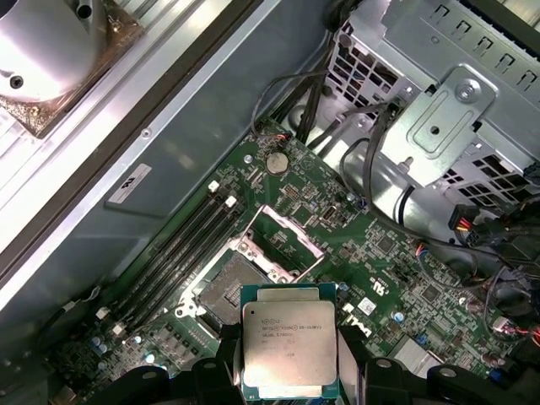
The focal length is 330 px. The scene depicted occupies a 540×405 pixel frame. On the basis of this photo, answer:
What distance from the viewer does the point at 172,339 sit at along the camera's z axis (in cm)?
29.3

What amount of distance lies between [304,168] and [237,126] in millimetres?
73

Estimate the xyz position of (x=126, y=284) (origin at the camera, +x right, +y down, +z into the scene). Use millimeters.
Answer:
(-132, 71, 304)

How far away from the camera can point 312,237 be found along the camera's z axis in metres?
0.304

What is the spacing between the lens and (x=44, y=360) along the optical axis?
0.869 feet

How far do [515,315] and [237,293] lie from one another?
24.7 centimetres

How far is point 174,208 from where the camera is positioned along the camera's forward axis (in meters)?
0.302

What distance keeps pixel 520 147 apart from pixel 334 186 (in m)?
0.141

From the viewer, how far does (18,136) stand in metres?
0.340

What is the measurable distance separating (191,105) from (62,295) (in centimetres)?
17.7

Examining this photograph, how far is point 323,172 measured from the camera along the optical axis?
0.309m

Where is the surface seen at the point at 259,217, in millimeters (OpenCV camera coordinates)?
(-10, 9, 307)

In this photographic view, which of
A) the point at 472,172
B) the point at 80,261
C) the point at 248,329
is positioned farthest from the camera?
the point at 472,172

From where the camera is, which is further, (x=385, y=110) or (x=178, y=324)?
(x=178, y=324)

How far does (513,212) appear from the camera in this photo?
0.222m

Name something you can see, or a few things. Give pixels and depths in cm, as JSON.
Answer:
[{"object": "cpu cover", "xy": [291, 226], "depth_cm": 30.3}]

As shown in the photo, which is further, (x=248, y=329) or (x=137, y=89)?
(x=137, y=89)

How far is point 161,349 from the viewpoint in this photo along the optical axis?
0.975 feet
